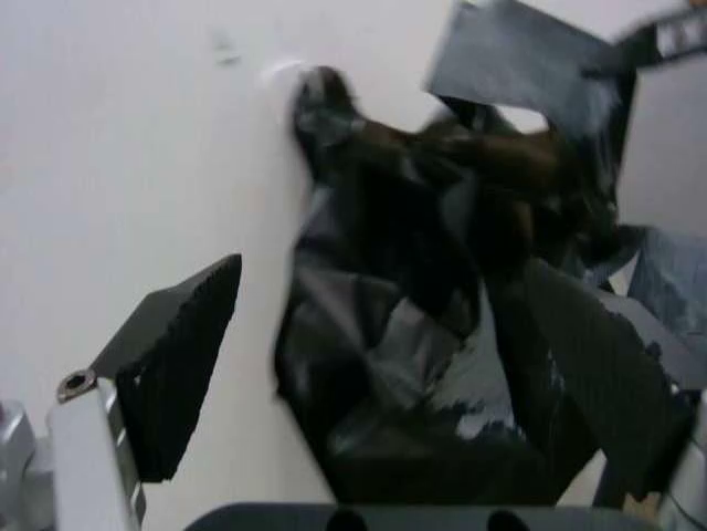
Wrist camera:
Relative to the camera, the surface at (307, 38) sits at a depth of 411 mm.
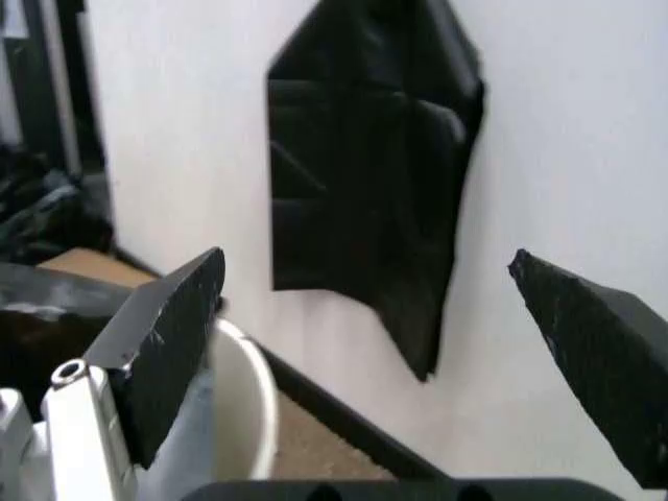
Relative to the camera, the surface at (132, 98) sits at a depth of 800 mm.
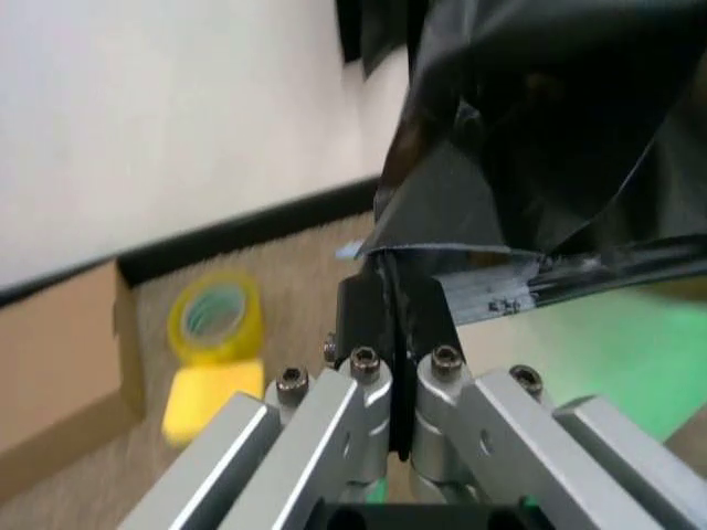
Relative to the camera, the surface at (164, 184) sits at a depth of 547 mm.
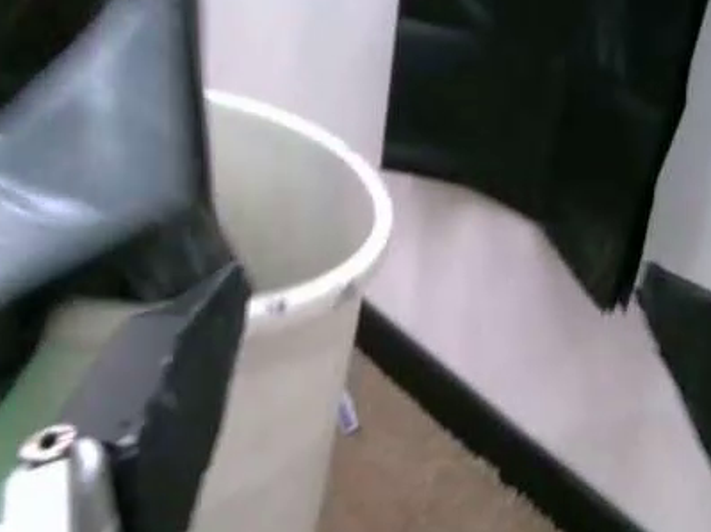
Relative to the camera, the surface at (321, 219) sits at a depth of 419 mm.
